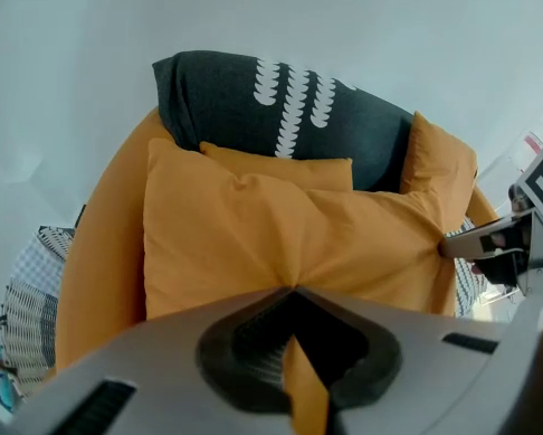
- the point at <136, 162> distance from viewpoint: 213 mm
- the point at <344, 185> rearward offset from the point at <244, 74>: 101 mm
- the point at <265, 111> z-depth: 298 mm
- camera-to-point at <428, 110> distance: 350 mm
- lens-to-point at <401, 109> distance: 349 mm
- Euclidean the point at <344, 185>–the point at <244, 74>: 308 mm
